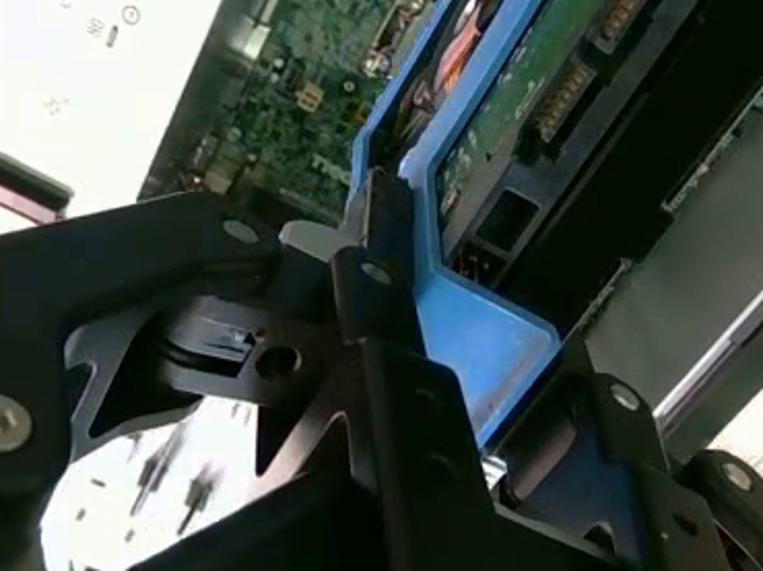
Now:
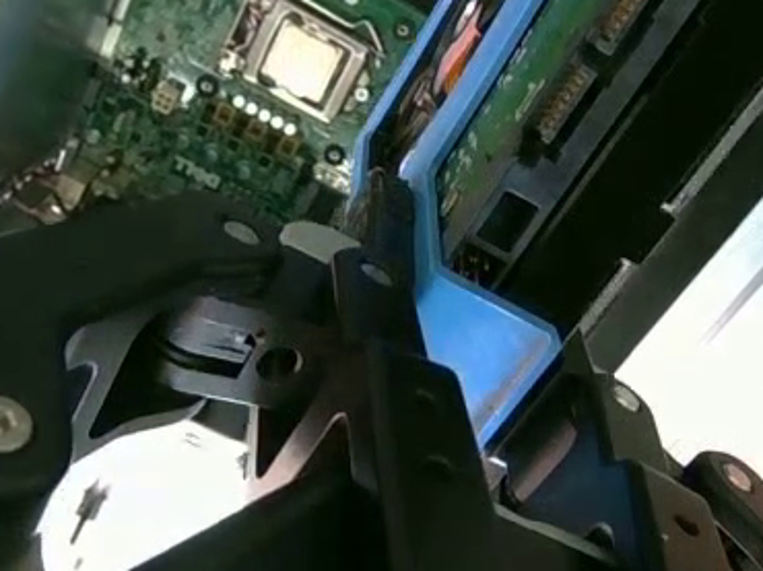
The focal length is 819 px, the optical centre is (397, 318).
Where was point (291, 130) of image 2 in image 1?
hidden
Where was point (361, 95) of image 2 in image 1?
hidden
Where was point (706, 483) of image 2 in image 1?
on the gripper
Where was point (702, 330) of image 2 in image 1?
out of view
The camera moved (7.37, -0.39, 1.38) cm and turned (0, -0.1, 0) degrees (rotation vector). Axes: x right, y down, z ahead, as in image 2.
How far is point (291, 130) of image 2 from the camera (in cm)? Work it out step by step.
In image 1: hidden, so can't triangulate
Depth ≈ 42.6 cm
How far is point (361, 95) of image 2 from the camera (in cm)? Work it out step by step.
In image 1: hidden, so can't triangulate
Depth ≈ 42.2 cm
